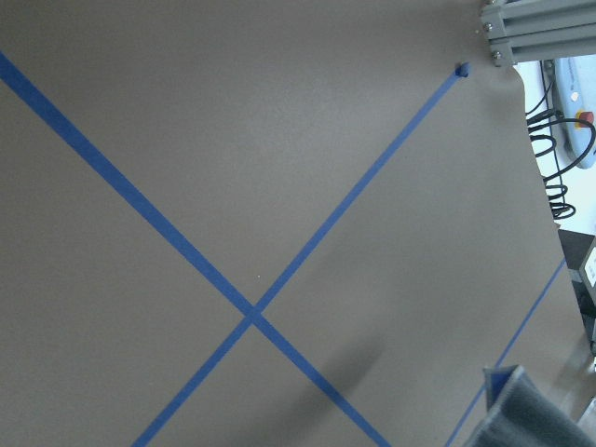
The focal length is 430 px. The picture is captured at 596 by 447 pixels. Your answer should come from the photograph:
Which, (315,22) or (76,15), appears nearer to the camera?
(76,15)

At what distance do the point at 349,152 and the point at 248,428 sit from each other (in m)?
0.257

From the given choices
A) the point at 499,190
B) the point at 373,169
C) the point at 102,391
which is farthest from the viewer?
the point at 499,190

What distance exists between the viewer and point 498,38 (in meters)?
0.451

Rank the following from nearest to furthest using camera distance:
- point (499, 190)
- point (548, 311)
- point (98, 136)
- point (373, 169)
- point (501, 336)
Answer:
point (98, 136) → point (373, 169) → point (499, 190) → point (501, 336) → point (548, 311)

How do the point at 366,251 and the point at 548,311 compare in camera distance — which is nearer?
the point at 366,251

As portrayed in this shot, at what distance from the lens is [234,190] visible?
325mm

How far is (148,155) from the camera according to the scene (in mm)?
285

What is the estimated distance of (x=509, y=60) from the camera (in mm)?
459

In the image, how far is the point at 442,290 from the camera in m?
0.505

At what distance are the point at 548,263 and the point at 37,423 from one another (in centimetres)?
66.7

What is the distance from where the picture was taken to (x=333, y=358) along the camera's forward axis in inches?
16.59

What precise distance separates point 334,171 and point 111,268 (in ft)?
0.643

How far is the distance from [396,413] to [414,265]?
17.7 centimetres

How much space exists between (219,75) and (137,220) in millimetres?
114

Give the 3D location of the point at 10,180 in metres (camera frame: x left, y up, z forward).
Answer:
(0.162, 0.026, 0.243)

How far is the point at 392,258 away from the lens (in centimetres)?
44.4

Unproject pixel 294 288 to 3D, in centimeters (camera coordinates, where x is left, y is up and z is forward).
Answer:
(0.3, -5.4, 37.6)

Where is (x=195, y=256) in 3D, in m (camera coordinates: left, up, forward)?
(0.076, -0.022, 0.317)

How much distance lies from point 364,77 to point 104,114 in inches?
8.58

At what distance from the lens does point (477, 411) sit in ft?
2.007

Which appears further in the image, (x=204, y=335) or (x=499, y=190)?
(x=499, y=190)

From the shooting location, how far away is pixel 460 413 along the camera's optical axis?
58.5 centimetres
